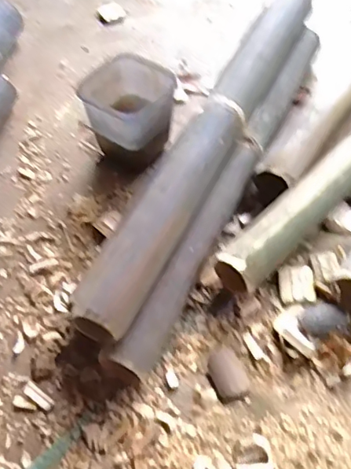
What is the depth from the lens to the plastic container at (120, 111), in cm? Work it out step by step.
Edges: (129, 53), (129, 168)
Real size across the line of sight ≈ 16.9 cm
Apparent size = 168 − 53 = 115 px
Focal length ≈ 540 px
Distance from the camera = focal length × real size ÷ apparent size = 540 × 16.9 ÷ 115 = 79.4 cm
